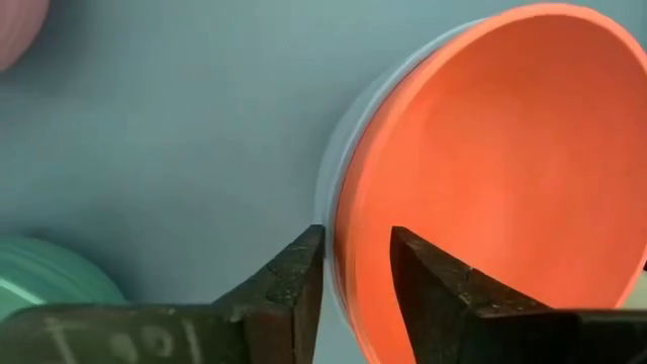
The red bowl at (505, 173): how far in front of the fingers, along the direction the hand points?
I'd say 7.9 centimetres.
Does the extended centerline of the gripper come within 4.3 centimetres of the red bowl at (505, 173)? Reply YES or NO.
NO
